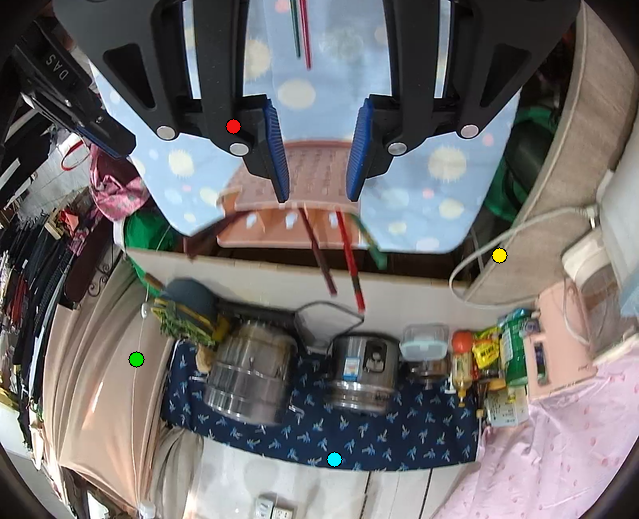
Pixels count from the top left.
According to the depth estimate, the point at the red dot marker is 6.7 centimetres from the camera.
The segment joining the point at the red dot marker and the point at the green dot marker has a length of 125.5 centimetres.
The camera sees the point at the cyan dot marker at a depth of 72.8 centimetres.
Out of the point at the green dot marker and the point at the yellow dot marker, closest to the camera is the point at the yellow dot marker.
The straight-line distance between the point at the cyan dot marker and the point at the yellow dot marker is 91.6 centimetres.
